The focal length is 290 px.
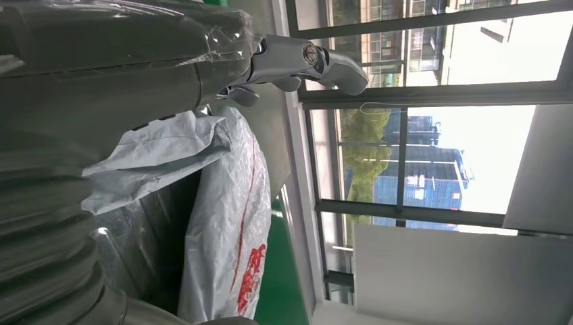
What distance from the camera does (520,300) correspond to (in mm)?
2559

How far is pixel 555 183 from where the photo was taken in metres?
2.22

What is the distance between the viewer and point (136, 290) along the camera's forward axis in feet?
0.93

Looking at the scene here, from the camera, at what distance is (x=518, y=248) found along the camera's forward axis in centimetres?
244.1

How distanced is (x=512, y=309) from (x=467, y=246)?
2.369ft

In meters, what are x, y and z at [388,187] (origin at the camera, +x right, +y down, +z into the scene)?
(1.005, 0.227, 2.896)

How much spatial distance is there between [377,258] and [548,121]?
1779 millimetres

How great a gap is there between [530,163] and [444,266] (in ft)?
3.73

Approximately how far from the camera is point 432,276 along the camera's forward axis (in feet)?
9.01

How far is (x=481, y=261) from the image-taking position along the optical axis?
2566 mm

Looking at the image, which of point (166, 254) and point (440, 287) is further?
point (440, 287)

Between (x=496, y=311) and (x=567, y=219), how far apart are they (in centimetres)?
104.4

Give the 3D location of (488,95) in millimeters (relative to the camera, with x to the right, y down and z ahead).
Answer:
(1525, -523, 2193)

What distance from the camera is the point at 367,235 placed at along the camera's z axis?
2.86 meters

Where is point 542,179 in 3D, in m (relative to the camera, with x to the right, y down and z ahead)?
(1.985, 0.115, 2.241)

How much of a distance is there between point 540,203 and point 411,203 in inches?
38.28

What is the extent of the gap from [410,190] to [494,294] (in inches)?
46.20

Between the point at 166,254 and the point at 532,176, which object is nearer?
the point at 166,254

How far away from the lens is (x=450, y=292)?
2736 millimetres

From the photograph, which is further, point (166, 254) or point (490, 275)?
point (490, 275)

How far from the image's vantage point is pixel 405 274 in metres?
2.83
